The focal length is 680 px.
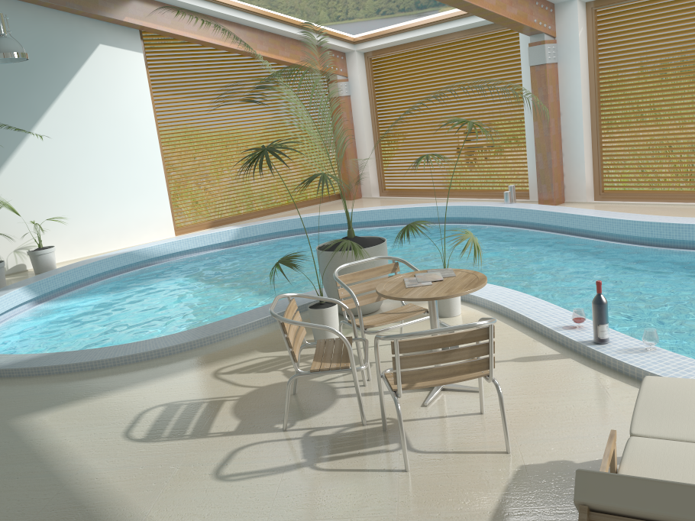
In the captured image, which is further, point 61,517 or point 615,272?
point 615,272

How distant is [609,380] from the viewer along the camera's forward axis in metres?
4.26

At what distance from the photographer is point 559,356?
186 inches

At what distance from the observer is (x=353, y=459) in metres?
3.66

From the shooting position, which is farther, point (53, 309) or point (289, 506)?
point (53, 309)

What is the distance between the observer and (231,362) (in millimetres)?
5415

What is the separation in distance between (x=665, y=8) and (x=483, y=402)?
26.2 feet

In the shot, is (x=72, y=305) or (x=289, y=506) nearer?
(x=289, y=506)

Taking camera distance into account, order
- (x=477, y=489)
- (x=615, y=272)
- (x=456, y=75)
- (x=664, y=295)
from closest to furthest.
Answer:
(x=477, y=489), (x=664, y=295), (x=615, y=272), (x=456, y=75)

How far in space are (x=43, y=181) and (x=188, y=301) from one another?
13.2ft

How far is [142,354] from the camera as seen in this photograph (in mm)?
5691

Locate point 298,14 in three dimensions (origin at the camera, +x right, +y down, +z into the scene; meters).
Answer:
(-1.37, -6.80, 18.76)

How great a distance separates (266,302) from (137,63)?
19.4 feet

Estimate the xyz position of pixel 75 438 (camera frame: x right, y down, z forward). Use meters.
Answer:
(-1.75, 1.15, 4.34)

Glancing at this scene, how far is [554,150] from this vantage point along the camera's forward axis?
10643 millimetres

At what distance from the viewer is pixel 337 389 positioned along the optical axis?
4.63 m

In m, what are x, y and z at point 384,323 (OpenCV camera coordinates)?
(0.26, 0.44, 4.77)

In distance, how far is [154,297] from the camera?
29.7ft

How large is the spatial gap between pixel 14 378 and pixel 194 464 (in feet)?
8.78

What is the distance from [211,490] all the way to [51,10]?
969cm

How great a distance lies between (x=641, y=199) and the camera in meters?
10.2

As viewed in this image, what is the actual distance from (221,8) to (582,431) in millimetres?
10387

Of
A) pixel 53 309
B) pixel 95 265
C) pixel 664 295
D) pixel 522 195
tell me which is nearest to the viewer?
pixel 664 295
